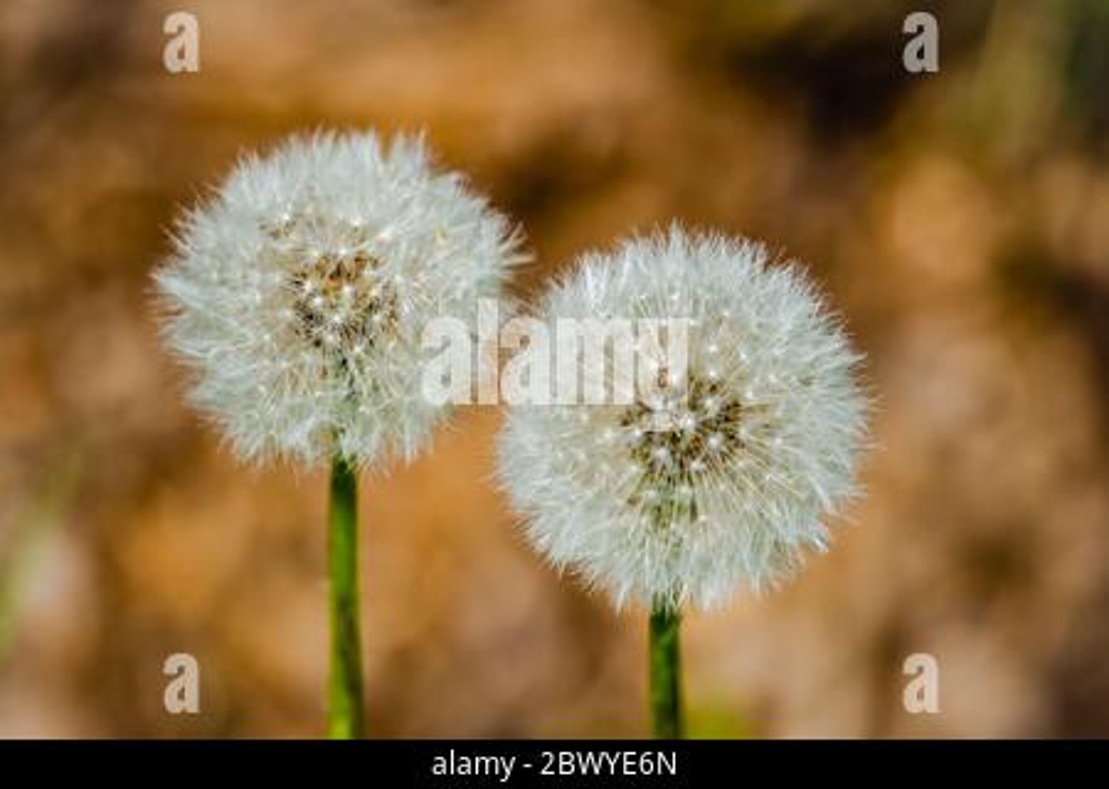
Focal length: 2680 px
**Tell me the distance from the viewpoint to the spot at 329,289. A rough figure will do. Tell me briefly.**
That's 0.32 m.

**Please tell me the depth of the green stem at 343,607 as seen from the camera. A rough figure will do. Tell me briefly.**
I'd estimate 0.32 m.

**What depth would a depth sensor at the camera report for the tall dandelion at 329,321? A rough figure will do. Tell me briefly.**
Looks like 0.32 m.

